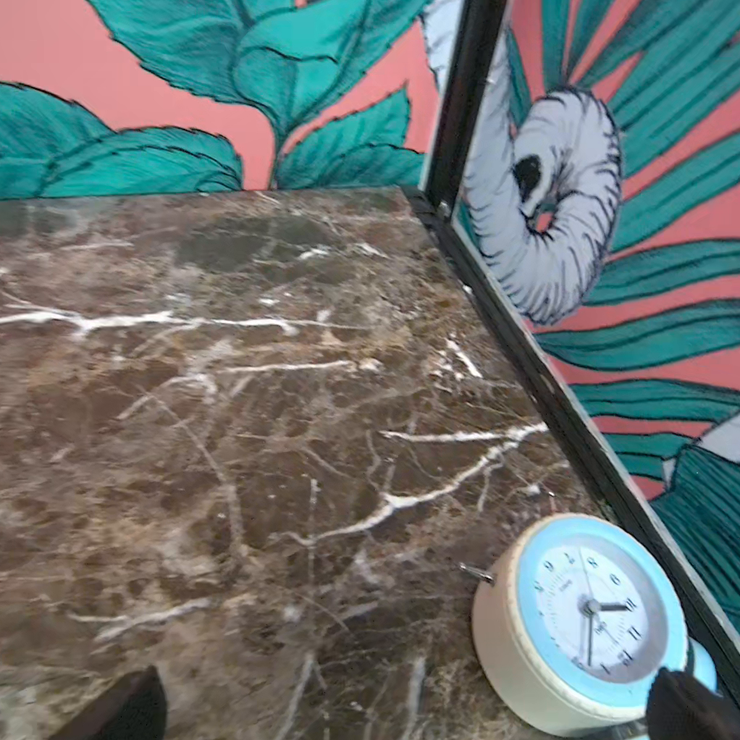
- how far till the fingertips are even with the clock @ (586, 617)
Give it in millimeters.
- The clock @ (586, 617): 87 millimeters.
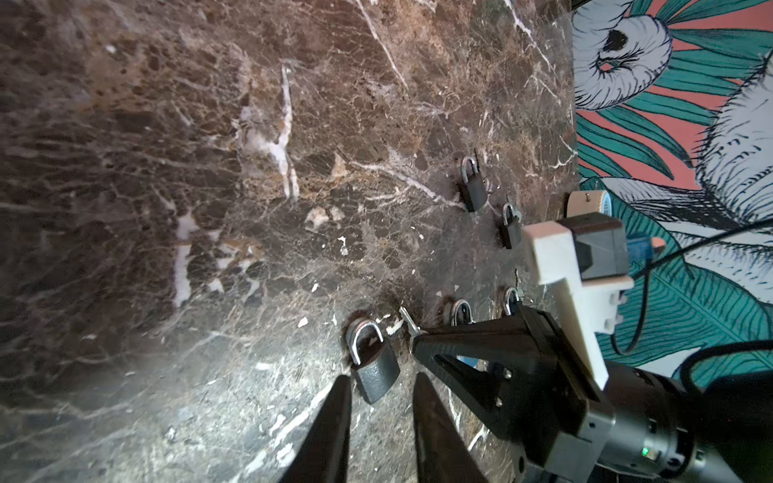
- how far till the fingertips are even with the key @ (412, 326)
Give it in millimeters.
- The key @ (412, 326): 102 millimeters.
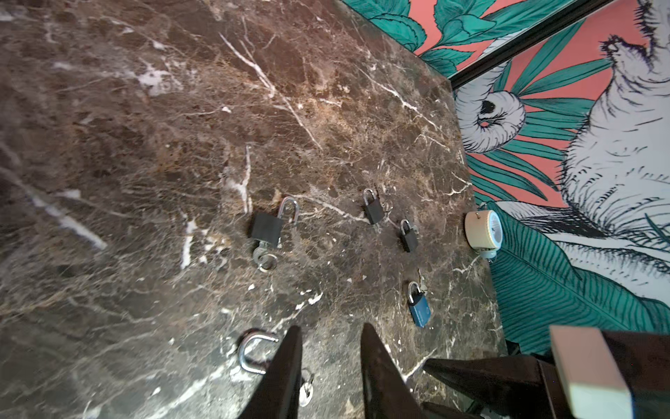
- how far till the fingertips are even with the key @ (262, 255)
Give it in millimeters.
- The key @ (262, 255): 133 millimeters.
